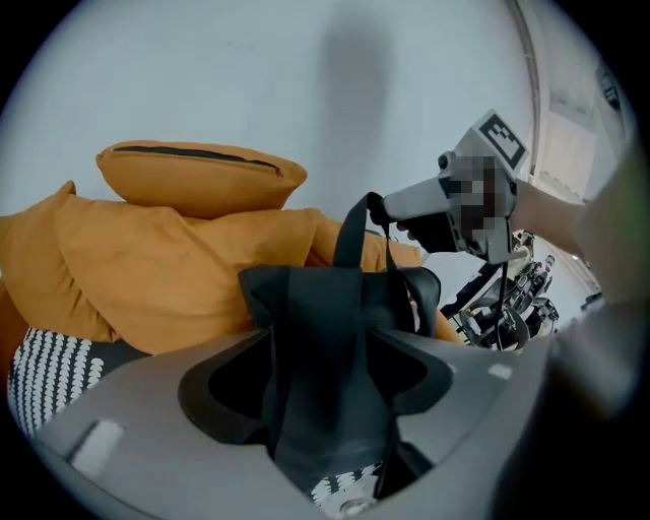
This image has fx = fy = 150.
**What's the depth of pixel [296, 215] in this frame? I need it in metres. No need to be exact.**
about 0.25 metres

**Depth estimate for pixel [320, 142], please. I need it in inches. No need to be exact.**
about 13 inches

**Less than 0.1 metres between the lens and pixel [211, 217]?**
no

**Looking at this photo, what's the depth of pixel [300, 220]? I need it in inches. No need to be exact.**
about 10 inches

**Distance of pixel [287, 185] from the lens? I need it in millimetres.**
about 241 millimetres

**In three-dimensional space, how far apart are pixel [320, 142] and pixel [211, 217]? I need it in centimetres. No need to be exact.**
about 30 centimetres

